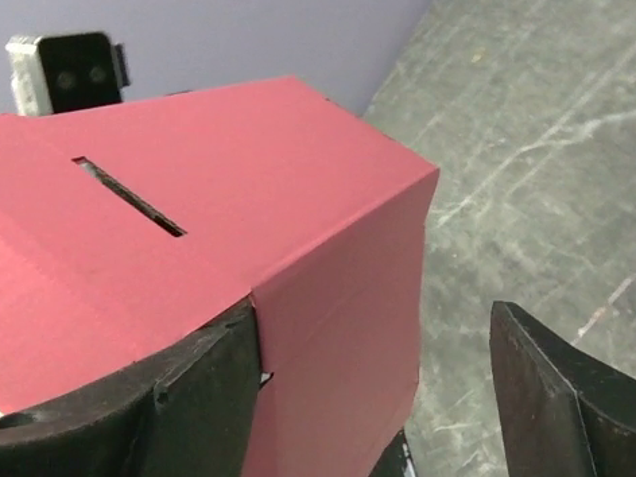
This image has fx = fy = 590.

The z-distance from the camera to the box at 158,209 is 156 mm.
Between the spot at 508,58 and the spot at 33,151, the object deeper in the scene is the spot at 508,58.
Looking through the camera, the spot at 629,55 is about 368 mm away.
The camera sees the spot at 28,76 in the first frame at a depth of 303 mm.
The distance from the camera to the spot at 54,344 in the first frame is 121 mm.
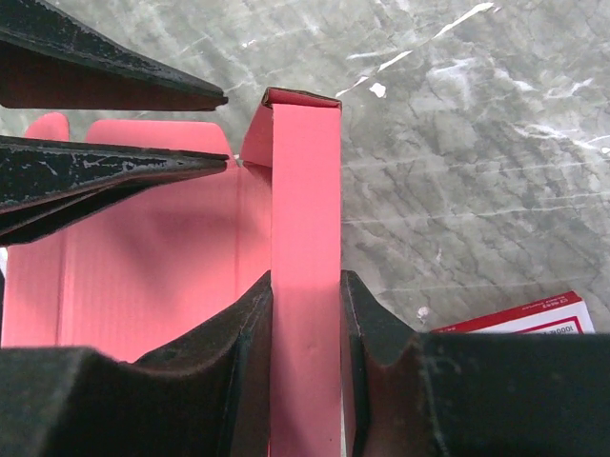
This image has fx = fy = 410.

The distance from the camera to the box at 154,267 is 190 mm.
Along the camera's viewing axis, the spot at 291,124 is 125 mm out.
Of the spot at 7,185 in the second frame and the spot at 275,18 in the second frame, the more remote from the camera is the spot at 275,18 in the second frame.
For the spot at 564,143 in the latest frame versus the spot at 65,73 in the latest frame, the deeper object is the spot at 564,143 in the latest frame.
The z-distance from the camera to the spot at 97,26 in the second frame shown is 247 mm.
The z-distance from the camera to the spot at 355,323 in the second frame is 91 mm.
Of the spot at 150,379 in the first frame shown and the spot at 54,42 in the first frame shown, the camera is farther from the spot at 54,42 in the first frame shown.
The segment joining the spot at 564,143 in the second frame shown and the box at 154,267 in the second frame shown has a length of 193 mm.
